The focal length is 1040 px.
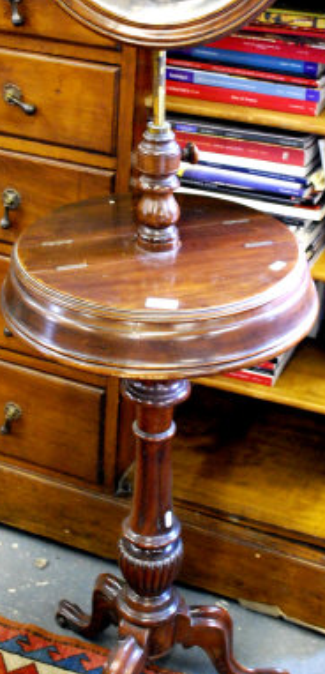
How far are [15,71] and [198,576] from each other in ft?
3.84

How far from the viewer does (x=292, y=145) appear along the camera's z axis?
200 centimetres

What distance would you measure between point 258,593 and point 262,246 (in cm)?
96

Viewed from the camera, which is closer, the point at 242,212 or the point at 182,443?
the point at 242,212

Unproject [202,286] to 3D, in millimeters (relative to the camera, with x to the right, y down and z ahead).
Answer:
(59, -75, 1553)

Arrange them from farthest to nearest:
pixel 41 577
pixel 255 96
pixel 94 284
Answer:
pixel 41 577
pixel 255 96
pixel 94 284

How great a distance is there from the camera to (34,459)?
243 centimetres

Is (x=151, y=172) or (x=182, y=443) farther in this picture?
(x=182, y=443)

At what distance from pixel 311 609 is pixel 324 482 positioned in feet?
0.98

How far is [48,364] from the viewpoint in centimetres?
229

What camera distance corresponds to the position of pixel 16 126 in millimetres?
2117

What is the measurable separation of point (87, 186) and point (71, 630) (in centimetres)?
94

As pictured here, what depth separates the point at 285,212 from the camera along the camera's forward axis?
6.75ft

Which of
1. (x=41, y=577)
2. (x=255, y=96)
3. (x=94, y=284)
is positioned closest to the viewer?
(x=94, y=284)

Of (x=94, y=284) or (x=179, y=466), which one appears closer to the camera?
(x=94, y=284)

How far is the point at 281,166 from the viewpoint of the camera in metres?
2.03

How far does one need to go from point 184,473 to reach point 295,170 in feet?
2.66

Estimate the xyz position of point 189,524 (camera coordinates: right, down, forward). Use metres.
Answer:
(0.06, 0.41, 2.33)

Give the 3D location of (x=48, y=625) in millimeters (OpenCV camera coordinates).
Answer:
(-242, 612, 2263)

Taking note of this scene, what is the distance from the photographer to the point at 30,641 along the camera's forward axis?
2.21 m

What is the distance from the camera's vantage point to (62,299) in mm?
1522

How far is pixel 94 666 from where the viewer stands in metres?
2.16

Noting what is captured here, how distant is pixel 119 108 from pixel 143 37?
1.67 ft
